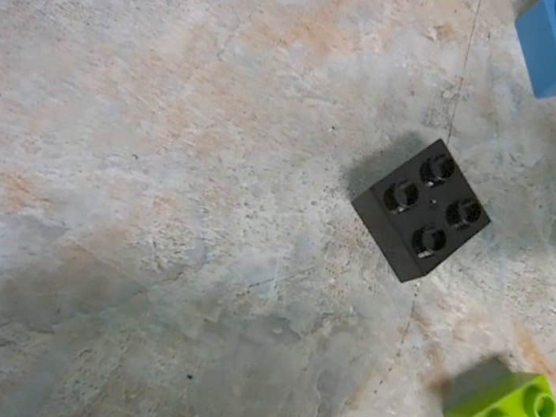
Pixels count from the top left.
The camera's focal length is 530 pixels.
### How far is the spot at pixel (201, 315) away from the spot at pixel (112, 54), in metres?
Roughly 0.080 metres in a straight line.

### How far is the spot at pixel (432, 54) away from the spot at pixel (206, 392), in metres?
Roughly 0.139 metres in a straight line.

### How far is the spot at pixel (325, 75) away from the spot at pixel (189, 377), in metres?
Roughly 0.104 metres in a straight line.

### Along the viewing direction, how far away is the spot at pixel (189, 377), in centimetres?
It's roughly 16.2 centimetres from the lens.

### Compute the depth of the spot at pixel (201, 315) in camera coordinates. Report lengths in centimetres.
Around 16.7 centimetres.

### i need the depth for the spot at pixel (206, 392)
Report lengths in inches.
Close to 6.4 inches.

